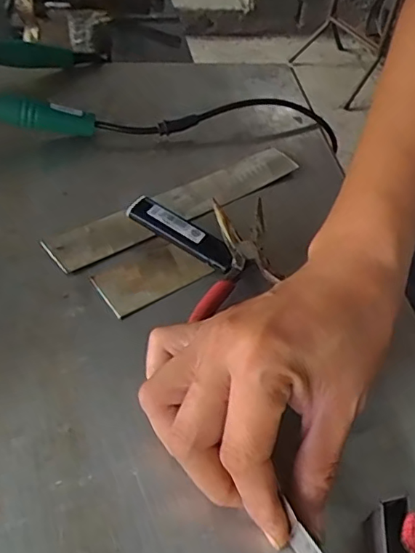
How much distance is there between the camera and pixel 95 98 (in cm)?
51.3

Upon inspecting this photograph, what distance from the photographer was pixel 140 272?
36.7 centimetres

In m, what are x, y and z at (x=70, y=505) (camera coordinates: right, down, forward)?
(-0.065, 0.108, 0.263)

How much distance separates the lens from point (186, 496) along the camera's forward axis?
267 millimetres

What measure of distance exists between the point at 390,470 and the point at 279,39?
2.78m

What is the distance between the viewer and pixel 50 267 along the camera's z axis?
1.179ft

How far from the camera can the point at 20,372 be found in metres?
0.31

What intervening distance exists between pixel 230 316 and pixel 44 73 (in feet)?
1.30

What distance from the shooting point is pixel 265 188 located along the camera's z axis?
438mm

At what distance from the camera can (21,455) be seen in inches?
10.94

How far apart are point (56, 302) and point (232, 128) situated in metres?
0.25

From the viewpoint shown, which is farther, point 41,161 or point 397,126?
point 41,161

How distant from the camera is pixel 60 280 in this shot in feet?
1.16

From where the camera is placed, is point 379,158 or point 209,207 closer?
point 379,158

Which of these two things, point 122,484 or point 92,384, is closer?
point 122,484

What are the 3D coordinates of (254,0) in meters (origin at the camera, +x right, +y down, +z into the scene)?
(0.224, -1.311, 2.466)

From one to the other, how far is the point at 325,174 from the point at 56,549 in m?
0.34

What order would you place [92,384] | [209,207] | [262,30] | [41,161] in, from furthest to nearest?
1. [262,30]
2. [41,161]
3. [209,207]
4. [92,384]

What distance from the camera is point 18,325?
332 mm

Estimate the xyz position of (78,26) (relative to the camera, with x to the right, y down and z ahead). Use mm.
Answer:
(-218, -421, 889)

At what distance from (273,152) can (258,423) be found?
298 millimetres

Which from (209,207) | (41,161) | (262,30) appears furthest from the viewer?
(262,30)

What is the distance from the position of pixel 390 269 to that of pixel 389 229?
0.074ft
